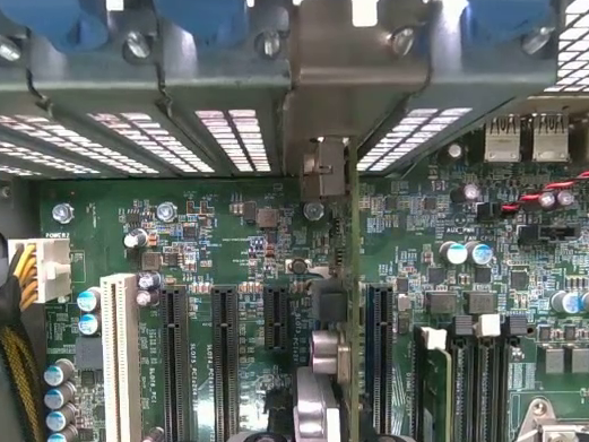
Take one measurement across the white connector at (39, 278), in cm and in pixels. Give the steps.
Real span: about 2.3 cm
Opposite edges: (38, 239), (41, 303)
Span in pixels = sqrt((41 - 38)^2 + (303 - 239)^2) = 64 px
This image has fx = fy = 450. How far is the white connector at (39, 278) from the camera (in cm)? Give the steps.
Depth = focal length * real span / span in pixels = 450 * 2.3 / 64 = 16.2 cm
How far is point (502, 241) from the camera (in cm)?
18.0
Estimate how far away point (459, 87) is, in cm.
7.2
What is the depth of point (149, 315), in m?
0.181
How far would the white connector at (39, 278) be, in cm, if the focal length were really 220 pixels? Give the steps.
Depth = focal length * real span / span in pixels = 220 * 2.3 / 64 = 7.9 cm
